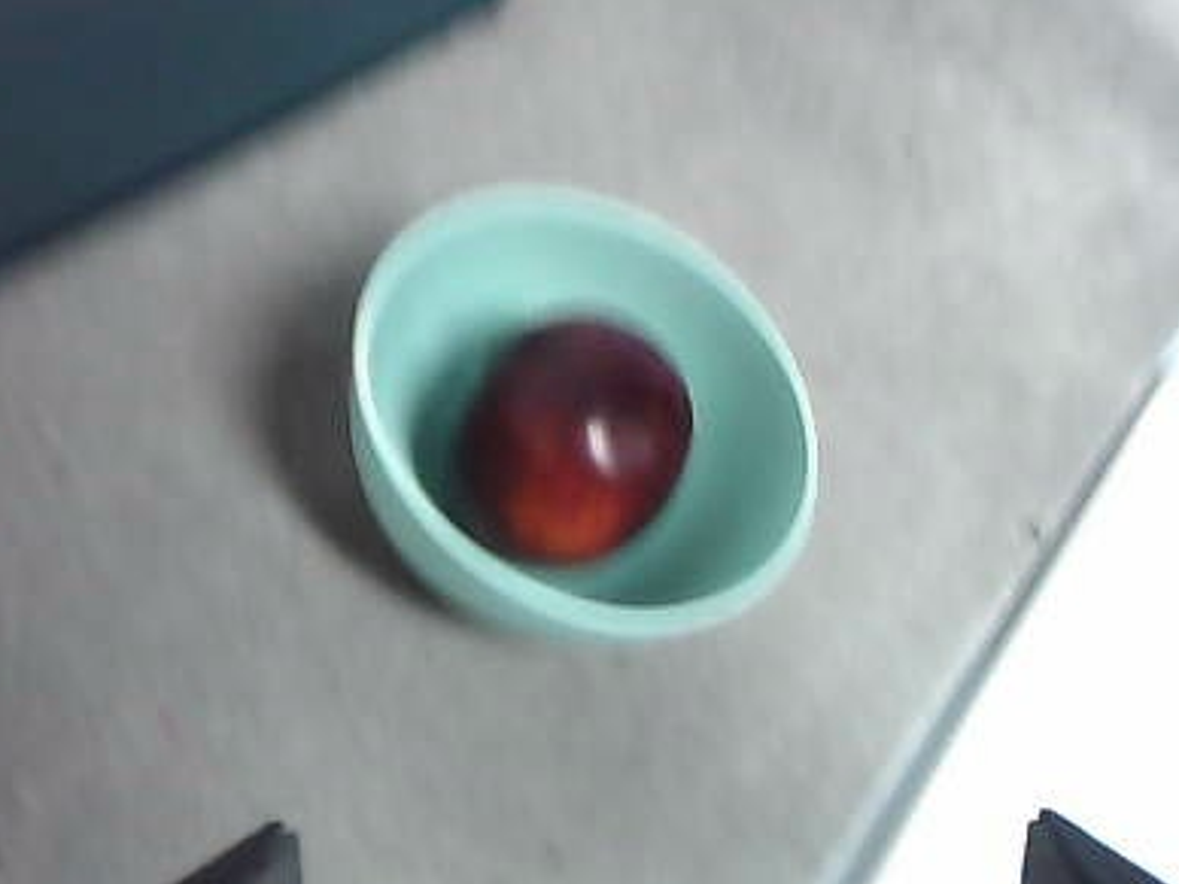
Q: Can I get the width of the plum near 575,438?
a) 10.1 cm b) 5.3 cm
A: b
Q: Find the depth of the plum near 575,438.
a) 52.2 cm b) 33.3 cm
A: b
